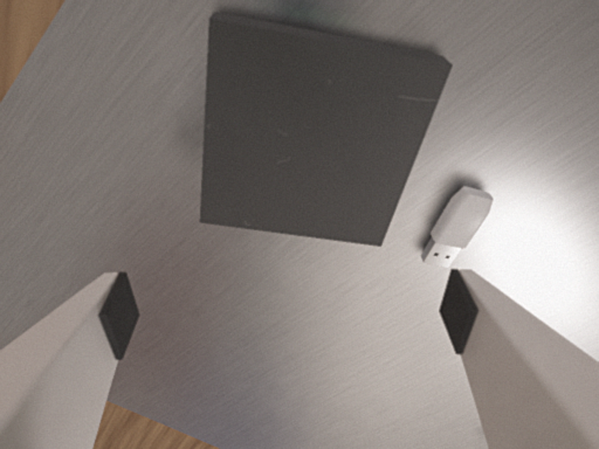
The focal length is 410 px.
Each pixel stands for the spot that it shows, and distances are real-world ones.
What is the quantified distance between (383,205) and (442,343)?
105mm

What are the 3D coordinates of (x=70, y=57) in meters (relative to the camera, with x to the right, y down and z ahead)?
(-0.070, -0.051, 0.128)

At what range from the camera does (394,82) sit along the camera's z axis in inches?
4.87

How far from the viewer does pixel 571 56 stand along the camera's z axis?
5.10 inches

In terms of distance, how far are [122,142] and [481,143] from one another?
0.416ft

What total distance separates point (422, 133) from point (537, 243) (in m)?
0.083

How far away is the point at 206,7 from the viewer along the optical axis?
0.120 metres

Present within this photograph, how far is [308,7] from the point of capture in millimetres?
120

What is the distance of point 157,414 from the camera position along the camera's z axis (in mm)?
255

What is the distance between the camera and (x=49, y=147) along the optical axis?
0.146 m

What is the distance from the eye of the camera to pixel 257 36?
0.116 m

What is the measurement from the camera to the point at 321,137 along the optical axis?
5.29 inches

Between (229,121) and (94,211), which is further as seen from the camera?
(94,211)

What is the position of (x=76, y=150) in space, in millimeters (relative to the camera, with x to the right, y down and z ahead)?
(-79, -26, 146)

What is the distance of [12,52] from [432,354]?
223 millimetres

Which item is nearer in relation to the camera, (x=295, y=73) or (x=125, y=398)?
(x=295, y=73)

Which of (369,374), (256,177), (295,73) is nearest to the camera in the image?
(295,73)
